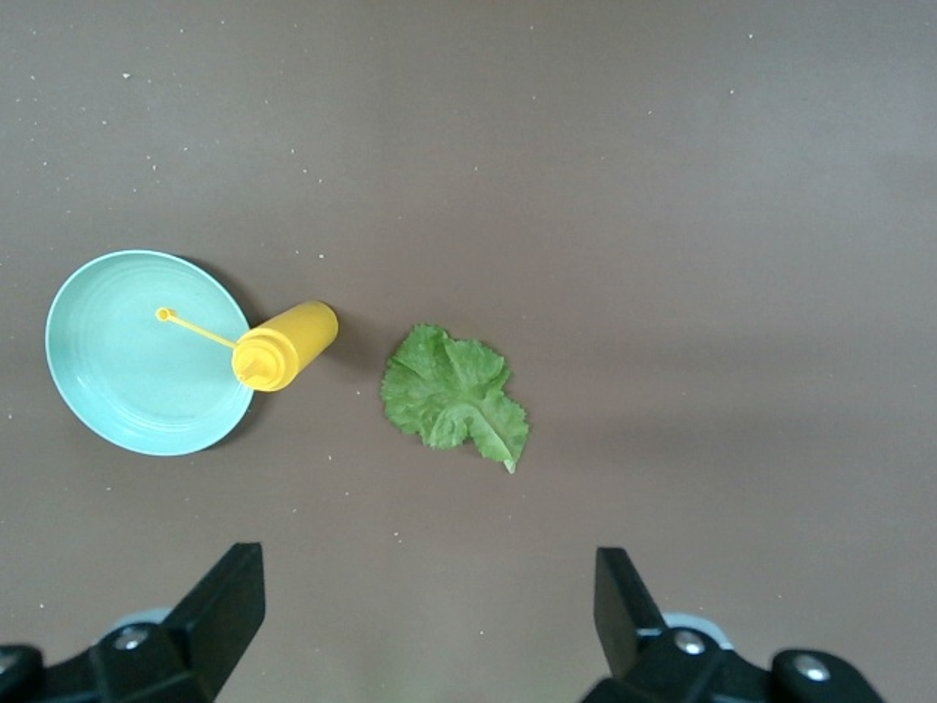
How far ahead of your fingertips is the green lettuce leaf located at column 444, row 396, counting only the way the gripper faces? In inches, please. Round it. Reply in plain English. To be level with the green lettuce leaf located at column 444, row 396, the gripper must still advance 15 in.
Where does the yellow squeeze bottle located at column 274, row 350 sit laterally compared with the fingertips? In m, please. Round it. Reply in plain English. The left-right offset of the yellow squeeze bottle located at column 274, row 350 with respect to the end effector is 0.13 m to the left.
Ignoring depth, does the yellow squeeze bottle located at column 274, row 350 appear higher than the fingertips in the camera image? Yes.
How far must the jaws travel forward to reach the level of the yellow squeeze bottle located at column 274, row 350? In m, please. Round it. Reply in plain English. Along the tool axis, the yellow squeeze bottle located at column 274, row 350 sits beyond the tool tip by 0.24 m.
